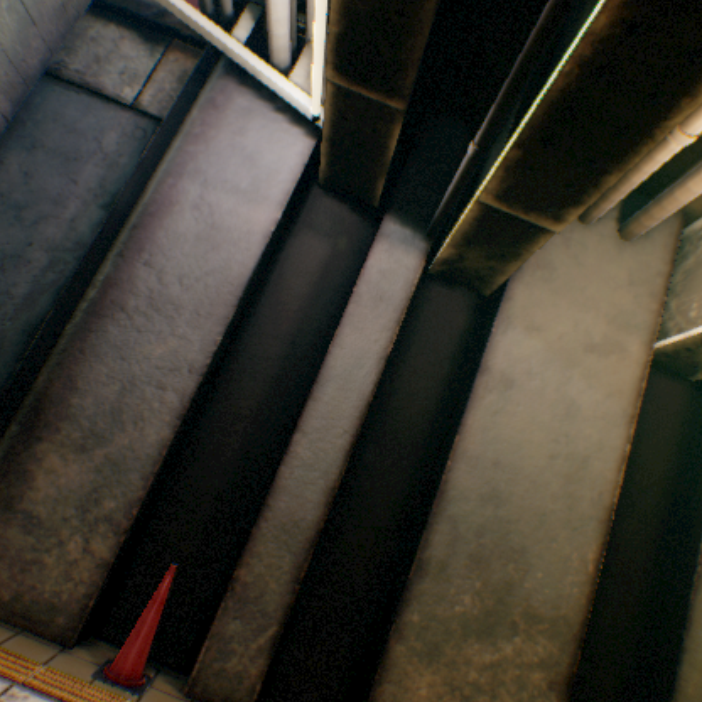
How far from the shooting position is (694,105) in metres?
2.58

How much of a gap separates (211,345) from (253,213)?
1.33 m

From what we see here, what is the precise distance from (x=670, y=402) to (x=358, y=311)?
334cm

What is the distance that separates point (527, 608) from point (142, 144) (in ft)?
20.1

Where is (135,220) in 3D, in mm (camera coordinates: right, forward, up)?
(-2017, 5041, 1238)

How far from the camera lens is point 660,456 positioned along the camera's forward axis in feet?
17.6

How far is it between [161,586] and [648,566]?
434 cm

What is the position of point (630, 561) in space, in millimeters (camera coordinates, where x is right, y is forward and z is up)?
(2614, 5102, -1952)

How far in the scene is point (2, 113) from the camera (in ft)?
15.6

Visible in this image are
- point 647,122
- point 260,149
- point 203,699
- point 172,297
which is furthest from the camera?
point 260,149

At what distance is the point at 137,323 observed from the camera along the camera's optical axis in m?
4.77

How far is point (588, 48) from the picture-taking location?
8.24ft

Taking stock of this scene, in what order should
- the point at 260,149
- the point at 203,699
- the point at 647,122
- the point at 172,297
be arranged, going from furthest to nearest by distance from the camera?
the point at 260,149 > the point at 172,297 > the point at 203,699 > the point at 647,122

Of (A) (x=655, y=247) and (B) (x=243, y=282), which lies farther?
(A) (x=655, y=247)

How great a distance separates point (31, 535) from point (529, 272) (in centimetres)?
490

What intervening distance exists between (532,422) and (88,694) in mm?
3960

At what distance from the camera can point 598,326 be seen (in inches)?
205

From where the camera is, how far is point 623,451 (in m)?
4.96

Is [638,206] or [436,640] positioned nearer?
[436,640]

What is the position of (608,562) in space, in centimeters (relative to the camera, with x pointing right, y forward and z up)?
(240, 508, -196)

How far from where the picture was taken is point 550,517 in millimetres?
4766

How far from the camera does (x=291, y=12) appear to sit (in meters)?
4.69

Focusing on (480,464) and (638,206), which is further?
(638,206)
